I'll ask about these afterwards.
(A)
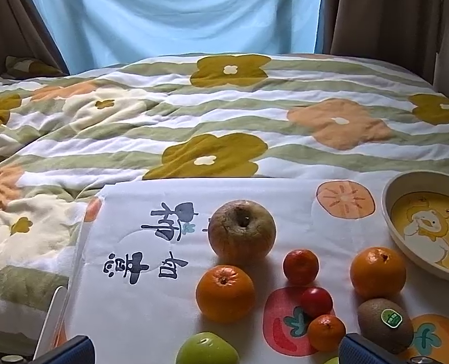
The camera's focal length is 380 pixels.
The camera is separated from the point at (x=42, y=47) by 155.5 centimetres.
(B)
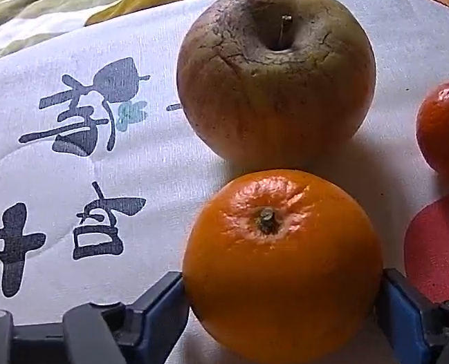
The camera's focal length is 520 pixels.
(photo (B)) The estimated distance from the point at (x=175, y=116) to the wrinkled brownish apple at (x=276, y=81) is 8.6 centimetres.
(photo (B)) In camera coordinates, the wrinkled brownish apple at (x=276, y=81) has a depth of 16.0 centimetres.
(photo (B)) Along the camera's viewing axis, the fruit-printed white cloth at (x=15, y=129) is 25.7 centimetres out.
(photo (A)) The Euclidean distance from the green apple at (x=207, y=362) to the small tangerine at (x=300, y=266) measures 14.9 centimetres.
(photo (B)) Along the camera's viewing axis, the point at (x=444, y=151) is 16.9 centimetres out.
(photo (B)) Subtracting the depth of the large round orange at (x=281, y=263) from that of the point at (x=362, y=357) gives 2.7 centimetres.
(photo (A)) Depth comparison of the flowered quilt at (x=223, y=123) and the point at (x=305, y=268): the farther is the flowered quilt at (x=223, y=123).
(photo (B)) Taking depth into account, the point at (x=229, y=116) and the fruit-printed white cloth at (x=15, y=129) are 14.4 centimetres apart.
